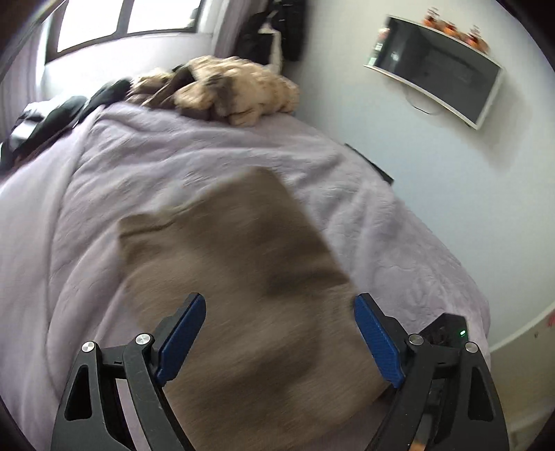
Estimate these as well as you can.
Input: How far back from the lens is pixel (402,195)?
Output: Approx. 1.102 m
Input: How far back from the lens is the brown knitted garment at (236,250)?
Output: Approx. 0.228 m
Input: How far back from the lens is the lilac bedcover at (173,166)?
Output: Approx. 0.316 m
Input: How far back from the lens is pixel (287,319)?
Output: Approx. 0.190 m
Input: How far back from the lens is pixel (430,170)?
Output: Approx. 0.895 m
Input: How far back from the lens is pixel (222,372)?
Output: Approx. 0.142 m
